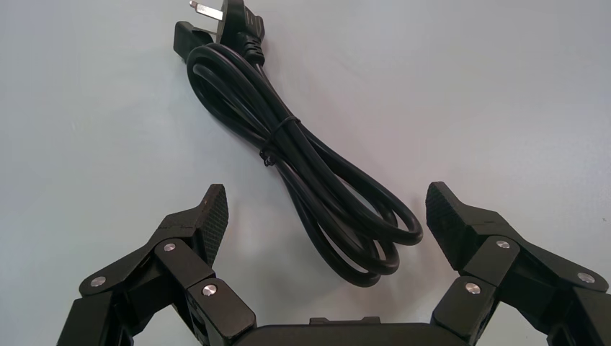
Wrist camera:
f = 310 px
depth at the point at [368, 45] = 23.6 centimeters
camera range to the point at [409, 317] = 16.6 centimeters
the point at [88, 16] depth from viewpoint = 29.0 centimeters
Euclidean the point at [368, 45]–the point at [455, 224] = 16.2 centimeters
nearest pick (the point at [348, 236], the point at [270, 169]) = The point at [348, 236]
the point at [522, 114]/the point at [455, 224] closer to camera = The point at [455, 224]
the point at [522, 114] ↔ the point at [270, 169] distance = 16.7 centimeters
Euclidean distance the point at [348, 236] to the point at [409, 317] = 5.6 centimeters
